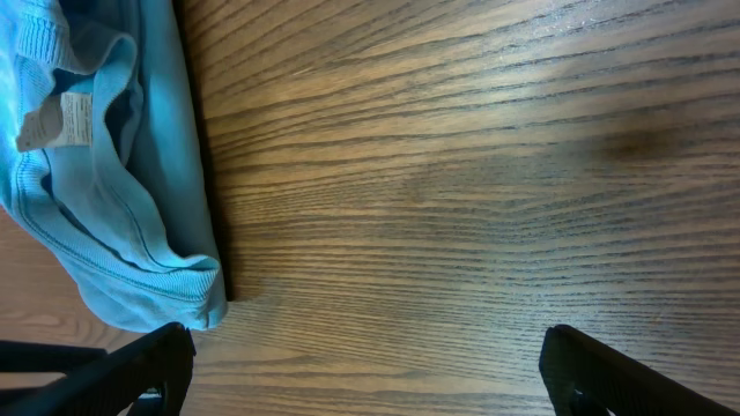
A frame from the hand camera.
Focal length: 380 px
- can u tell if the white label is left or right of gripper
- Left
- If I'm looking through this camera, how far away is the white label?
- ~18.5 cm
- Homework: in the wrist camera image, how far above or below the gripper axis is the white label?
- 3.0 cm up
